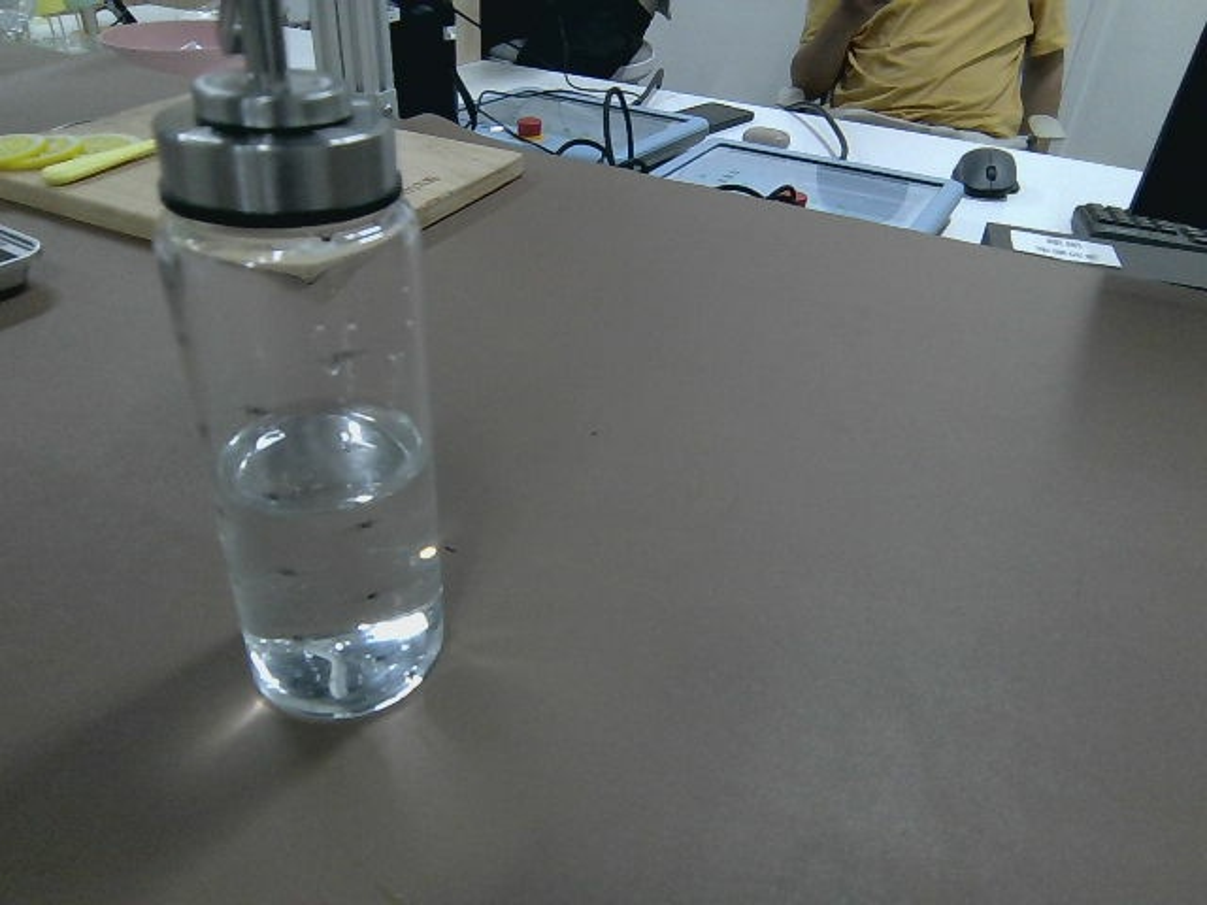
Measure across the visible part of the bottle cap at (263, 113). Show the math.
True size ≈ 4.7 cm
Edge pixels: (161, 113), (380, 113)
Size in the image = 380 − 161 = 219 px
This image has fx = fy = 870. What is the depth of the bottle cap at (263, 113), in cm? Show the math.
Depth = focal length × true size / size in the image = 870 × 4.7 / 219 = 18.7 cm
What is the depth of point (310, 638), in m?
0.245
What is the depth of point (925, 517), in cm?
35.4
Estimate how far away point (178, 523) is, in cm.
32.9
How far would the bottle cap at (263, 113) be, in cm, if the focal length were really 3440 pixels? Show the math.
Depth = focal length × true size / size in the image = 3440 × 4.7 / 219 = 73.8 cm
